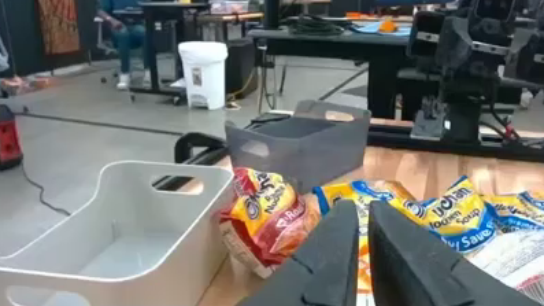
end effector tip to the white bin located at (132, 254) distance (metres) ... 0.407
